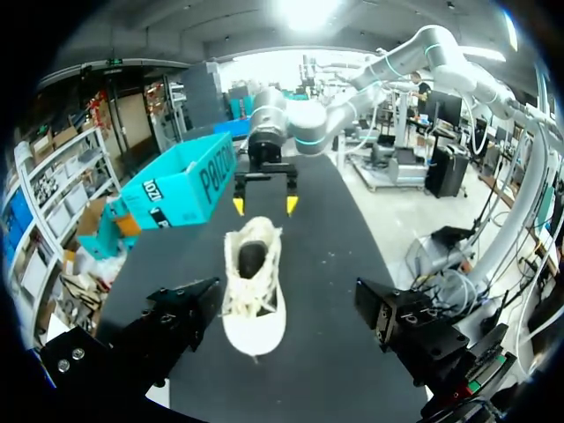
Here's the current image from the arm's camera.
the shoe at (253, 282) depth (inches) = 9.2
the spot at pixel (211, 144) camera depth (inches) = 28.3
straight-line distance the spot at pixel (254, 259) to the shoe at (253, 282) (inches) = 1.9
the spot at pixel (177, 94)/the spot at pixel (254, 259) farther from lens = spot at pixel (177, 94)
viewer distance to the spot at pixel (340, 320) (inches) = 10.0
the spot at pixel (336, 235) camera range (inches) = 15.8
the spot at pixel (304, 249) depth value (inches) = 14.9
